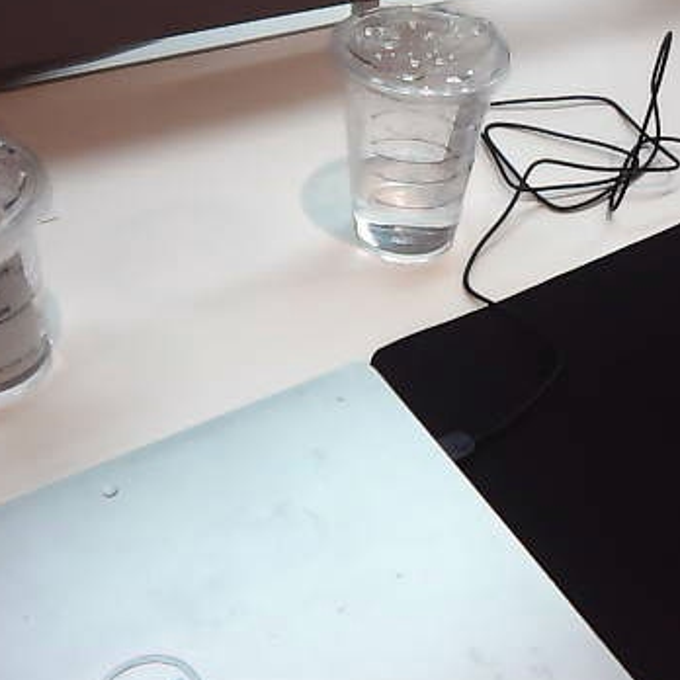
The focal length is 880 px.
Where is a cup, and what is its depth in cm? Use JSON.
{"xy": [423, 67], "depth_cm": 46.2}
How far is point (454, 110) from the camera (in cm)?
46.3
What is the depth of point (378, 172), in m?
0.498
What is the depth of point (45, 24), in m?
0.602
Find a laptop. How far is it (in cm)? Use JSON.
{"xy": [85, 665], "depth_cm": 33.3}
